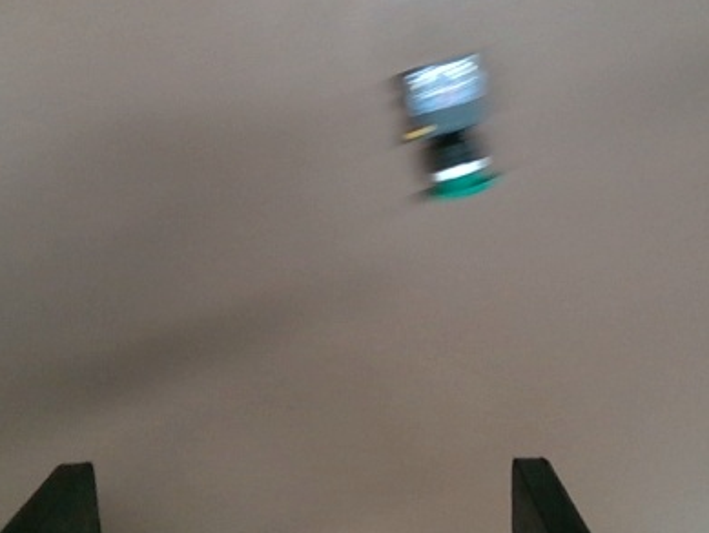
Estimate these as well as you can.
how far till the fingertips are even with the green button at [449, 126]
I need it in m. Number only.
0.251
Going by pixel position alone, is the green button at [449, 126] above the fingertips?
yes
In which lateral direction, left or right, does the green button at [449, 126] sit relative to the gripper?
right
